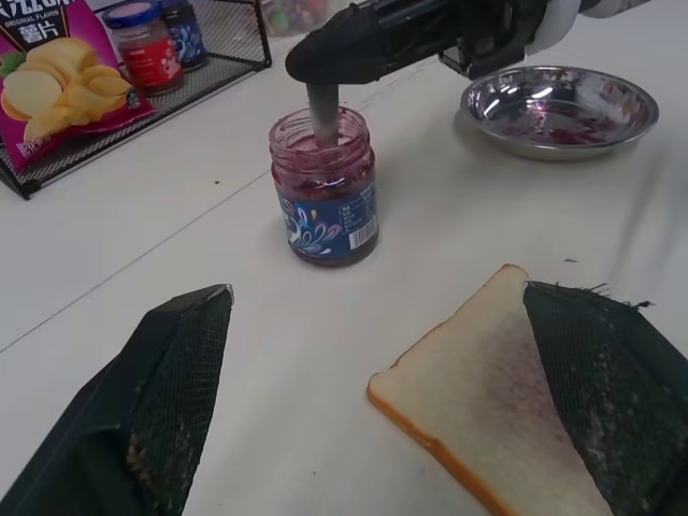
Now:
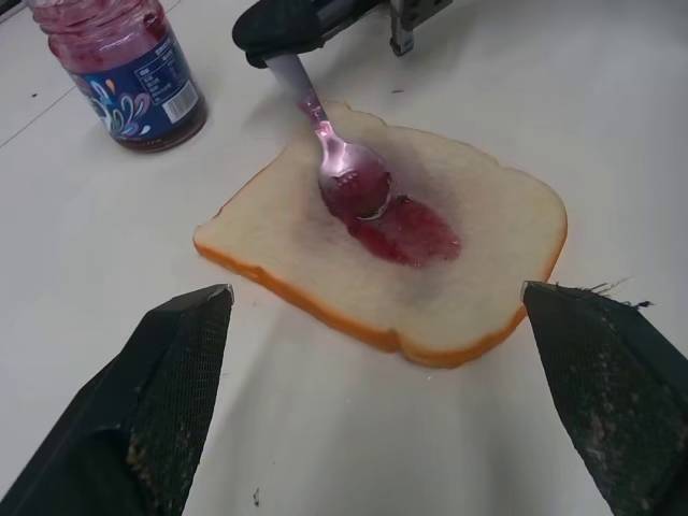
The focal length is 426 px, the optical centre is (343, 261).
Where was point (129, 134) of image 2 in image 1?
[309, 251]
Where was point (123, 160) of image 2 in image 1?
[293, 269]
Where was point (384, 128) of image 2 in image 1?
hidden
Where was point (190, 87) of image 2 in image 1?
[374, 220]
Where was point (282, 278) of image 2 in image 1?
[462, 461]
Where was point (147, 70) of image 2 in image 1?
[348, 207]
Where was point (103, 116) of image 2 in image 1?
[293, 231]
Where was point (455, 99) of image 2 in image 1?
[634, 284]
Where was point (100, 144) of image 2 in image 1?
[276, 246]
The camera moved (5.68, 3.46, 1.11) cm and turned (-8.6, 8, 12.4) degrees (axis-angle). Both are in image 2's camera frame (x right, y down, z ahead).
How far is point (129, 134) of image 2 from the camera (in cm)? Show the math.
In image 1: (309, 251)
Lens distortion: small
With the camera's turn undone = (309, 251) rotated by (8.6, -8, -12.4) degrees = (239, 200)
Parallax in x = 239 − 129 = 110 px
Pixels from centre = 239 − 343 = -104 px
Depth = (focal length × move right − pixels from centre × move ahead) ÷ parallax = (426 × 5.68 − (-104) × 1.11) ÷ 110 = (2419.68 − (-115.44)) ÷ 110 = 2535.12 ÷ 110 = 23.0 cm
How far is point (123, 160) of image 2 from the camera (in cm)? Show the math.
In image 1: (293, 269)
Lens distortion: small
With the camera's turn undone = (293, 269) rotated by (8.6, -8, -12.4) degrees = (227, 222)
Parallax in x = 227 − 123 = 104 px
Pixels from centre = 227 − 343 = -116 px
Depth = (focal length × move right − pixels from centre × move ahead) ÷ parallax = (426 × 5.68 − (-116) × 1.11) ÷ 104 = (2419.68 − (-128.76)) ÷ 104 = 2548.44 ÷ 104 = 24.5 cm
